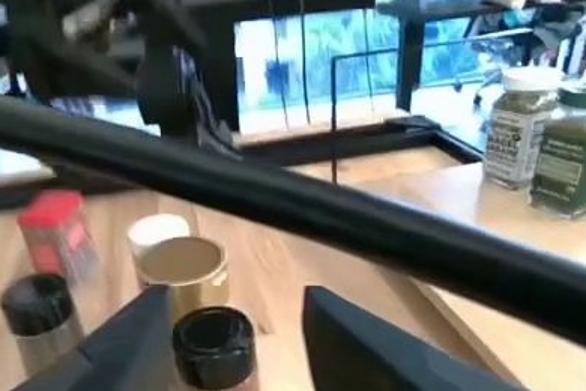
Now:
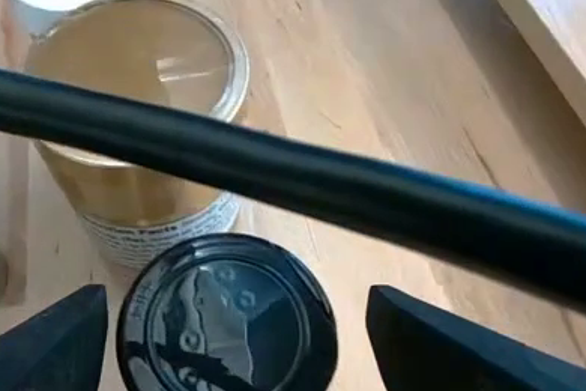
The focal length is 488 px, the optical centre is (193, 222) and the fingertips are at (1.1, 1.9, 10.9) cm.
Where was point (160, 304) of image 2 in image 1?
[188, 322]
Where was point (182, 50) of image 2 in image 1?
[199, 253]
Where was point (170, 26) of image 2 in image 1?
[195, 246]
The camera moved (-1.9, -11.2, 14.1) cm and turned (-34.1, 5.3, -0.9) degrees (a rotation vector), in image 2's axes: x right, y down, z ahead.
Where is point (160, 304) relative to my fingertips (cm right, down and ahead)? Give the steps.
Match in image 1: (188, 322)
Lens distortion: small
Corrected for the turn = (188, 322) rotated by (34.1, -5.3, 0.9) degrees = (140, 19)
Disparity in y = 19 - 304 = -285 px
Pixels from centre = 19 - 222 = -203 px
Depth = (focal length × move down - pixels from centre × move ahead) / disparity = (488 × (-11.2) - (-203) × 14.1) / (-285) = (-5465.6 - (-2862.3)) / (-285) = -2603.3 / (-285) = 9.1 cm
Right of the camera = (x - centre x) × depth / focal length = (160 - 193) × 9.1 / 488 = -0.6 cm
Down from the camera = (y - centre y) × depth / focal length = (304 - 222) × 9.1 / 488 = 1.5 cm
Offset = (right, down, depth) - fingertips = (-0.6, 1.5, 9.1) - (1.1, 1.9, 10.9) = (-1.7, -0.4, -1.8) cm
Between the fingers? yes
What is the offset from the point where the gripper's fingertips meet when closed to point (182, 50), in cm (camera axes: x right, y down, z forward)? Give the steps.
Match in image 1: (199, 253)
Lens distortion: small
Corrected for the turn = (199, 253) rotated by (34.1, -5.3, 0.9) degrees = (152, -66)
Disparity in y = -66 - 50 = -116 px
Pixels from centre = -66 - 222 = -288 px
Depth = (focal length × move down - pixels from centre × move ahead) / disparity = (488 × (-11.2) - (-288) × 14.1) / (-116) = (-5465.6 - (-4060.8)) / (-116) = -1404.8 / (-116) = 12.1 cm
Right of the camera = (x - centre x) × depth / focal length = (182 - 193) × 12.1 / 488 = -0.3 cm
Down from the camera = (y - centre y) × depth / focal length = (50 - 222) × 12.1 / 488 = -4.3 cm
Offset = (right, down, depth) - fingertips = (-0.3, -4.3, 12.1) - (1.1, 1.9, 10.9) = (-1.4, -6.2, 1.2) cm
Between the fingers? no
